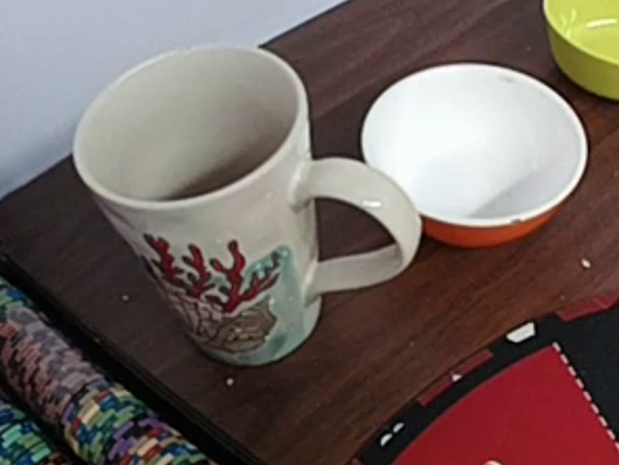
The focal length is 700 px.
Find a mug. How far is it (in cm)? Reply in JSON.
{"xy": [215, 205], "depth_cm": 23.8}
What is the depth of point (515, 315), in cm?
35.7
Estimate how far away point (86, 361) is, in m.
0.310
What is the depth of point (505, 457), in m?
0.308
